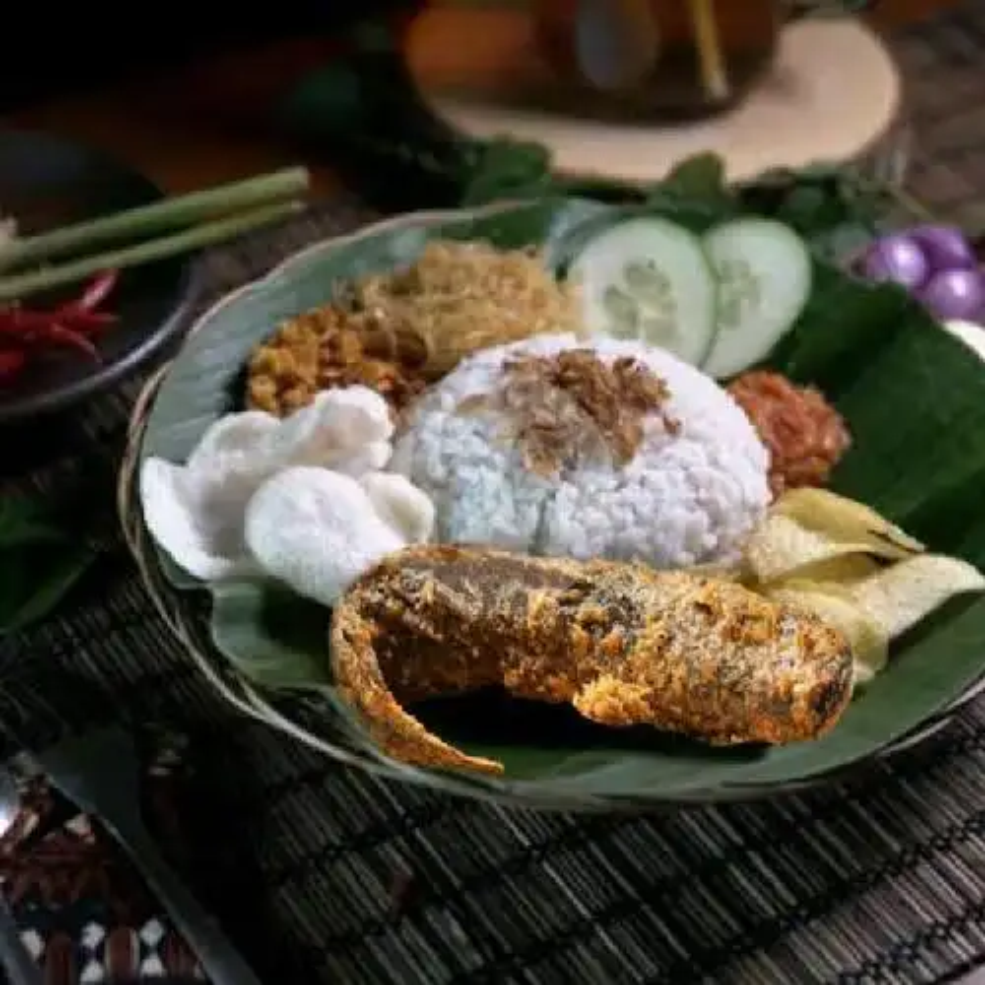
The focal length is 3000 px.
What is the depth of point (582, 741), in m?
0.829
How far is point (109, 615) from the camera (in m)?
0.922
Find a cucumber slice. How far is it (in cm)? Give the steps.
Location: (755, 290)
Endpoints: (733, 375), (771, 219)
Size in the image = √((771 − 733)² + (375 − 219)²) = 161 px
Real size ≈ 5.2 cm
Depth = focal length × real size ÷ size in the image = 3000 × 5.2 ÷ 161 = 96.9 cm
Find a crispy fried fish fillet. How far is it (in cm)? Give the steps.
Location: (580, 649)
Endpoints: (331, 629), (848, 668)
Size in the image = √((848 − 331)² + (668 − 629)²) = 518 px
Real size ≈ 14.1 cm
Depth = focal length × real size ÷ size in the image = 3000 × 14.1 ÷ 518 = 81.7 cm
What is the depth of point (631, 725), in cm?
82.5
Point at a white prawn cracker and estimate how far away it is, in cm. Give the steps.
Location: (247, 463)
Endpoints: (150, 532), (385, 400)
Size in the image = √((385 − 150)² + (532 − 400)²) = 270 px
Real size ≈ 7.9 cm
Depth = focal length × real size ÷ size in the image = 3000 × 7.9 ÷ 270 = 87.8 cm
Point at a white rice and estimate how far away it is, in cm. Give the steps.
Location: (591, 493)
Endpoints: (394, 454), (765, 485)
Size in the image = √((765 − 394)² + (485 − 454)²) = 372 px
Real size ≈ 11.1 cm
Depth = focal length × real size ÷ size in the image = 3000 × 11.1 ÷ 372 = 89.5 cm
